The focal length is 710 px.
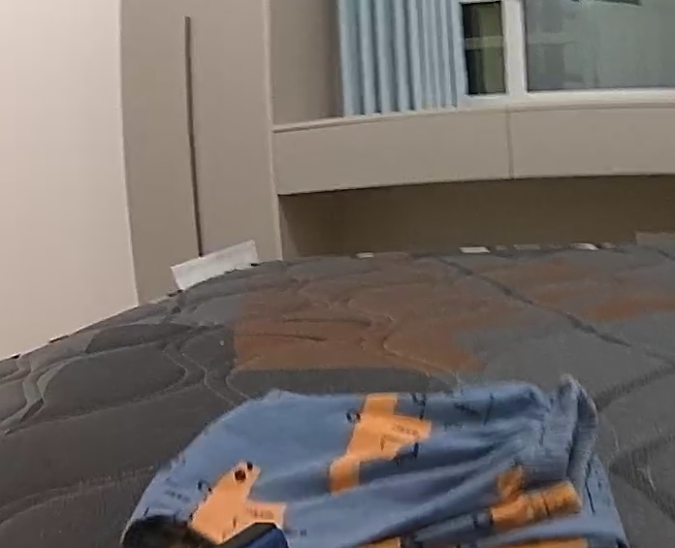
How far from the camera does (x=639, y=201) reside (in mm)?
2246

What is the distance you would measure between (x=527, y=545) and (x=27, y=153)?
199.6cm

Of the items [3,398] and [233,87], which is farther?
[233,87]

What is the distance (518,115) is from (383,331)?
1.274m

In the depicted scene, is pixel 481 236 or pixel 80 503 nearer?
pixel 80 503

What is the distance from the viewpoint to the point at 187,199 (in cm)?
229.8

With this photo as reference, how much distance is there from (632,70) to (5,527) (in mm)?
2670

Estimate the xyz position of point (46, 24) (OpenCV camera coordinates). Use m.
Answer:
(-0.923, -0.761, 1.990)

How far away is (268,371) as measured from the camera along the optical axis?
70.2 cm

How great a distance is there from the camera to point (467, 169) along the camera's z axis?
1993mm

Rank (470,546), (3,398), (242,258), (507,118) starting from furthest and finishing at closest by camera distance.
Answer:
(507,118)
(242,258)
(3,398)
(470,546)

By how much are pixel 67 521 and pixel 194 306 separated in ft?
2.479

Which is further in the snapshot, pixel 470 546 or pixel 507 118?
pixel 507 118

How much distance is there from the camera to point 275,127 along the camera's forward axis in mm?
2177

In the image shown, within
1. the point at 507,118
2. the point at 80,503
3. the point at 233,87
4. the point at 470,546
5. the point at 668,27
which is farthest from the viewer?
the point at 668,27

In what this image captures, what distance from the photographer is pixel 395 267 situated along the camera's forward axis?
136.5cm

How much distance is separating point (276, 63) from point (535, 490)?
205.0 centimetres

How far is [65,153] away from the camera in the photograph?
82.58 inches

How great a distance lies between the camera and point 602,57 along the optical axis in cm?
255.3

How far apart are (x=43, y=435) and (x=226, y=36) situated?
182.8 centimetres

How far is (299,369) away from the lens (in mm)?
699

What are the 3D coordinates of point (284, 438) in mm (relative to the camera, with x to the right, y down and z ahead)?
(-32, 94, 410)

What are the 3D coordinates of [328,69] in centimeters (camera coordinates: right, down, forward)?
(-5.8, -74.7, 257.9)
